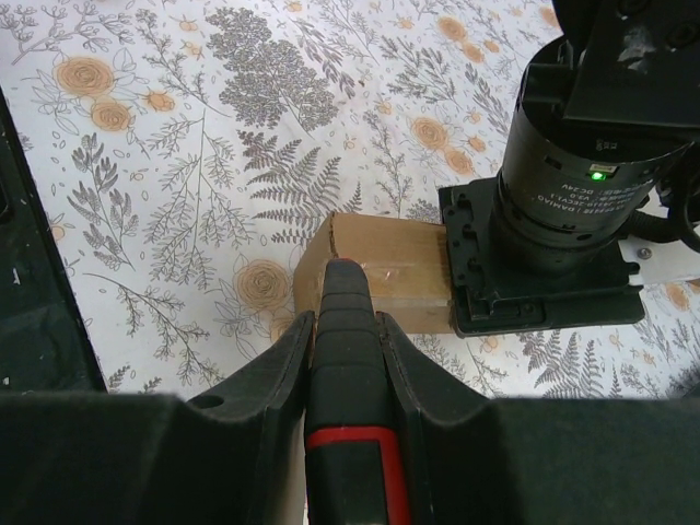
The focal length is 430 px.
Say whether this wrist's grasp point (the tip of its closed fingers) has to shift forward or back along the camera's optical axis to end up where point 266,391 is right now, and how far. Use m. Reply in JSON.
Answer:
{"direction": "back", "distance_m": 0.068}

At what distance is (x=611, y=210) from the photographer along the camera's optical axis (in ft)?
0.514

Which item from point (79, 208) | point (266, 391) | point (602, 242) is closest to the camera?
point (266, 391)

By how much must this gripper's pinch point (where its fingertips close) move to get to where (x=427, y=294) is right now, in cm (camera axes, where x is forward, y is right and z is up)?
(9.4, 4.5, 0.4)

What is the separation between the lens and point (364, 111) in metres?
0.413

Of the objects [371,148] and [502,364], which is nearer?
[502,364]

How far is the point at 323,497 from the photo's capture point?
0.238 ft

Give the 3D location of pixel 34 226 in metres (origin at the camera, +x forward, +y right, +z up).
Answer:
(0.279, -0.207, 0.027)

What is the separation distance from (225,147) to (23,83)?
0.484 ft

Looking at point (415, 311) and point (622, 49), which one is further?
point (415, 311)

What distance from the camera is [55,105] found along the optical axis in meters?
0.312

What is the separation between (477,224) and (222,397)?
0.195 metres

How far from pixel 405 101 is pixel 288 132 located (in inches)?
5.45

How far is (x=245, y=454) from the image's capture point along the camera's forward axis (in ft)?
0.161

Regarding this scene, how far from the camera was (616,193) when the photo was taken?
0.476 ft

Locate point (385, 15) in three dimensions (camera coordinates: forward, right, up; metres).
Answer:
(0.484, 0.040, 0.286)

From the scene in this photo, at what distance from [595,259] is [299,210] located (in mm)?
213

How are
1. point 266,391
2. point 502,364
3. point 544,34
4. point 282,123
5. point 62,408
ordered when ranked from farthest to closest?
point 544,34 > point 282,123 > point 502,364 > point 266,391 > point 62,408

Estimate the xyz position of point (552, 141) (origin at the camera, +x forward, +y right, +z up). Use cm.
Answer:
(13.6, 6.5, 4.0)

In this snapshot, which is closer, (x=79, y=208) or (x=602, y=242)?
(x=602, y=242)

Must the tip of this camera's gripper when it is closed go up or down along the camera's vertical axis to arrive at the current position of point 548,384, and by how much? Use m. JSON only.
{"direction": "down", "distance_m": 0.079}

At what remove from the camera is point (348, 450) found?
7.8 cm

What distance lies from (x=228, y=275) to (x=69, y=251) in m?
0.101

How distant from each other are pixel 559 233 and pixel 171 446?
175mm

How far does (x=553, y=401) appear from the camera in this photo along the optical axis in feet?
0.110

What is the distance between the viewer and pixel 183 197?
0.317m

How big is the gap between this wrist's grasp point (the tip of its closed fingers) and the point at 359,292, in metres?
0.013
